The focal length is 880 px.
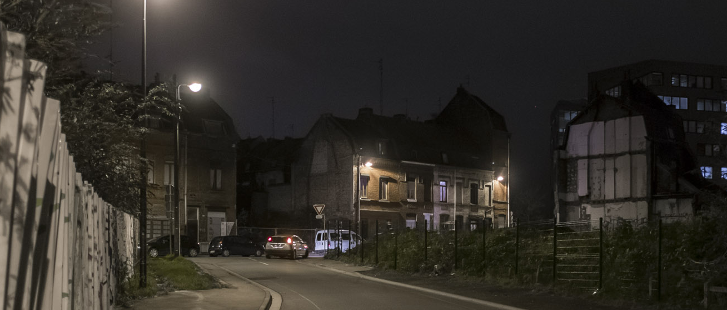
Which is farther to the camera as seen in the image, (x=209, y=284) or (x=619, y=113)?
(x=619, y=113)

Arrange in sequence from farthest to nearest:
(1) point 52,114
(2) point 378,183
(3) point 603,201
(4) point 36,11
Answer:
(2) point 378,183, (3) point 603,201, (4) point 36,11, (1) point 52,114

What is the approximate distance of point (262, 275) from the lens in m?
30.8

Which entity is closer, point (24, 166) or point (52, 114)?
point (24, 166)

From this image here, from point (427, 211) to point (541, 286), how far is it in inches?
1860

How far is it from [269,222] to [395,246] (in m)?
39.1

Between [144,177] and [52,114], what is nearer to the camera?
[52,114]

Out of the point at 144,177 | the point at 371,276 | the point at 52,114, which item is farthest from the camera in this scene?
the point at 371,276

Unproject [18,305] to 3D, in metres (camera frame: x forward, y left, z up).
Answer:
(3.37, 1.28, -0.56)

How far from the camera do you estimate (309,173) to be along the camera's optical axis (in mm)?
70898

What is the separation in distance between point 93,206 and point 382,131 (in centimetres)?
6141

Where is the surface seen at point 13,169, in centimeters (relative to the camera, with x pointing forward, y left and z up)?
(304, 117, -5)

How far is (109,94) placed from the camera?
46.2ft

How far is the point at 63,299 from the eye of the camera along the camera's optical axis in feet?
18.8

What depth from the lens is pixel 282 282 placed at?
89.6 feet

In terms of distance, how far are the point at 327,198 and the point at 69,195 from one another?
6300 cm

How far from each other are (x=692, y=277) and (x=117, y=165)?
11.5 metres

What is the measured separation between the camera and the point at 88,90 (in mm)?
13705

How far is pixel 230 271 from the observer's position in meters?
33.0

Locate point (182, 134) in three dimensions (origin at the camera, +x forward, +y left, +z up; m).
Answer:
(58.54, 11.82, 1.31)

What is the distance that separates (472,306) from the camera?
1973 cm

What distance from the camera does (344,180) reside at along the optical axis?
6694 centimetres

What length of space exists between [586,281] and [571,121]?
1079 inches
